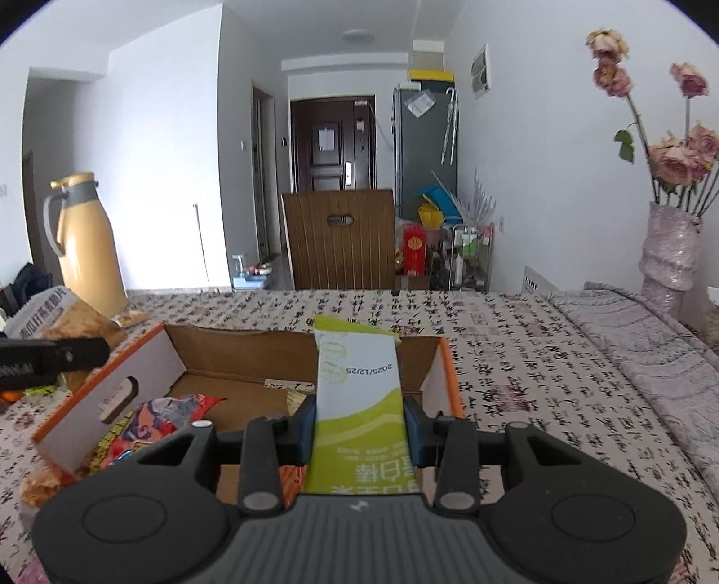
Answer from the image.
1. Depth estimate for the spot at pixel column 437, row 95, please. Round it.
8 feet.
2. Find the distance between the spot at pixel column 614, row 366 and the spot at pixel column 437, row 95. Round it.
9 feet.
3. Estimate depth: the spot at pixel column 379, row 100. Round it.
12 feet.
